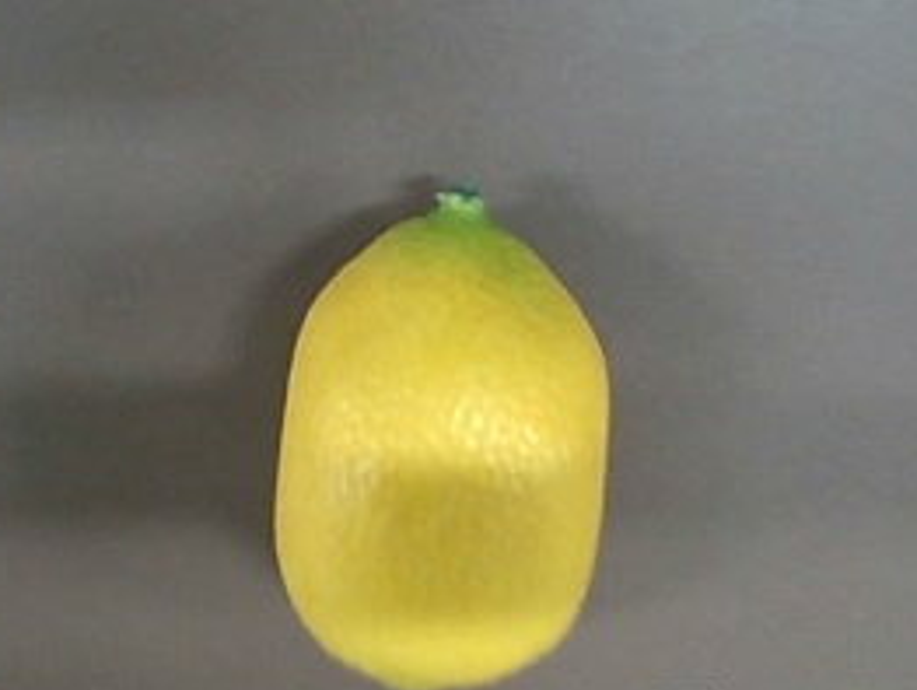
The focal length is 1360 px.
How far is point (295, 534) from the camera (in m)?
0.246
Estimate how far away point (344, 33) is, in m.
0.274
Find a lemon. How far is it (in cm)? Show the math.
Pixel: (446, 446)
Opposite edges: (280, 427), (608, 460)
Size in pixels = √((608 - 280)² + (460 - 427)²) = 330 px
True size ≈ 6.0 cm
Depth = focal length × true size / size in pixels = 1360 × 6.0 / 330 = 24.7 cm
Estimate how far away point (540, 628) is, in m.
0.243
